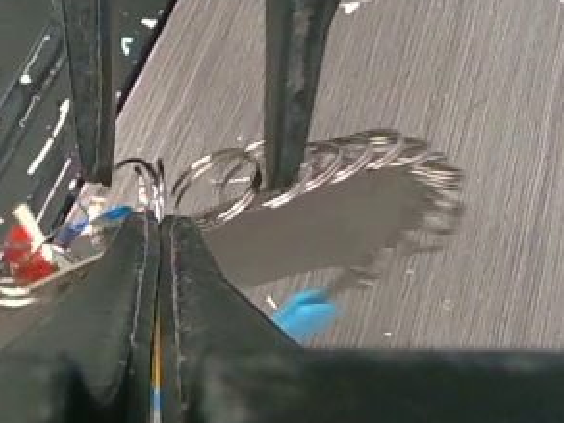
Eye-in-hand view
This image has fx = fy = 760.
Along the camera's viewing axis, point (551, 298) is 40.0 cm out.
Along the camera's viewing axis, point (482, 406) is 3.6 cm out.
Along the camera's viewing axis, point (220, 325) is 9.1 cm out.
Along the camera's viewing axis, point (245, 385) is 3.6 cm out.
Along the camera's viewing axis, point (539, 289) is 40.1 cm out.
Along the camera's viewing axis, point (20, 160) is 39.9 cm out.
